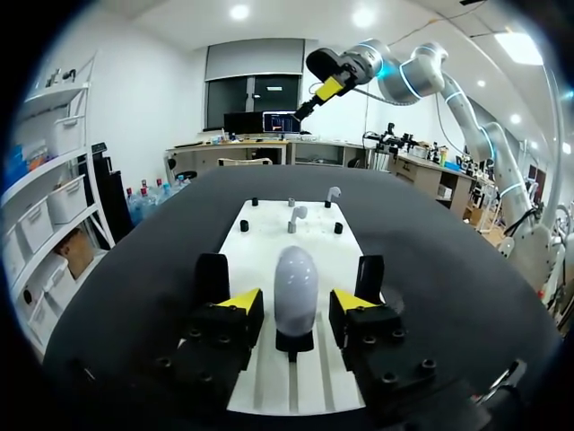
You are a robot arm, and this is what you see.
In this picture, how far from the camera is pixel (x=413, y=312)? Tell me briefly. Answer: It's roughly 0.130 m from the lens.
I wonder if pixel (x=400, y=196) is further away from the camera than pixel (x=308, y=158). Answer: No
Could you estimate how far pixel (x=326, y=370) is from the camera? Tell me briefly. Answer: 0.088 m from the camera.
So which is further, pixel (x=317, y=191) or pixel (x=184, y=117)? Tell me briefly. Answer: My answer is pixel (x=184, y=117).
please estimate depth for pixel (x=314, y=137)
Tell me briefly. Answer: Close to 2.252 m.
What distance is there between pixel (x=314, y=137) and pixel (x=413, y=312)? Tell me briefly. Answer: About 2.404 m, straight-line.
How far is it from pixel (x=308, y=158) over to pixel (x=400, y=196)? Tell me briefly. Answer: ~2.339 m
